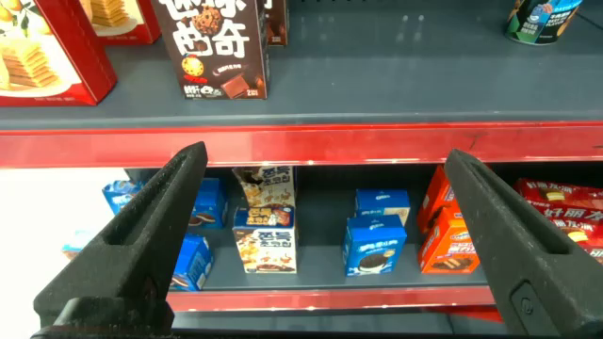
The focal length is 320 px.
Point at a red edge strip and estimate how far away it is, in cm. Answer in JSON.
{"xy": [560, 140], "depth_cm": 30.9}
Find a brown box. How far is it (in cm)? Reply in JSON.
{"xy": [212, 29], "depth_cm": 27.7}
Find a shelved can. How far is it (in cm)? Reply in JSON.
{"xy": [541, 18], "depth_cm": 38.8}
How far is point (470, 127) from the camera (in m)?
0.303
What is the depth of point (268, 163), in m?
0.314
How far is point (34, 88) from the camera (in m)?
0.319
